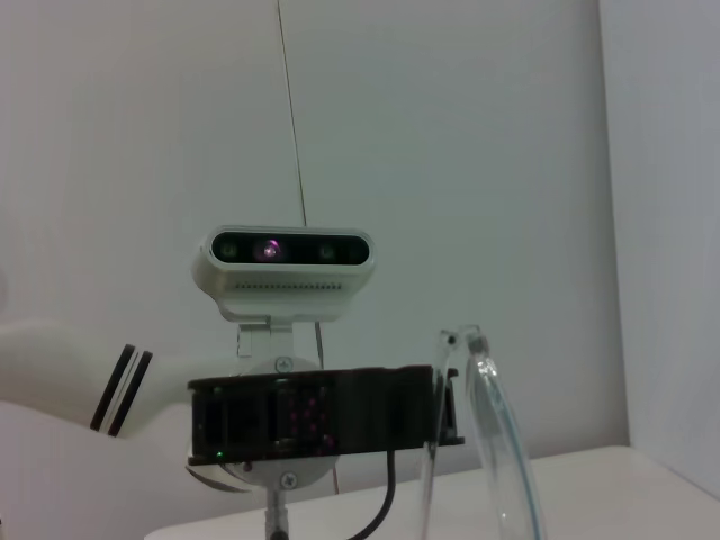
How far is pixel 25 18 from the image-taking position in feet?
2.39

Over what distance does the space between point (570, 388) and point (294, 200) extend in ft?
1.38

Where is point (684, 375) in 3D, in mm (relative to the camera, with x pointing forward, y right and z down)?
(735, 339, 111)

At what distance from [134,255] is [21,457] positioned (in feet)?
0.84

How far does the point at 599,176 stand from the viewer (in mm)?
842

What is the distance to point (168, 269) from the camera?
30.62 inches

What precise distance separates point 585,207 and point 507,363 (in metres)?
0.22

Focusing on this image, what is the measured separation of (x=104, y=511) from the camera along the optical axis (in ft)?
2.57

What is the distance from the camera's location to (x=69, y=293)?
0.76 meters

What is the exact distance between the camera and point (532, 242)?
2.768ft

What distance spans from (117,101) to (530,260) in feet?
1.69

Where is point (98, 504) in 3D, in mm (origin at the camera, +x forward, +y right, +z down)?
(781, -306, 265)

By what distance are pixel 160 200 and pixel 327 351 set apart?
0.854 feet

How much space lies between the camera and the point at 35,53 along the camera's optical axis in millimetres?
734

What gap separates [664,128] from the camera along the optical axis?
69.8cm

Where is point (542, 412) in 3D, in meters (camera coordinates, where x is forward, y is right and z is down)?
(0.868, 0.222, 0.179)

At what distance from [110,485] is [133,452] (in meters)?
0.04

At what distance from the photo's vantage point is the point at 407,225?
0.82 meters
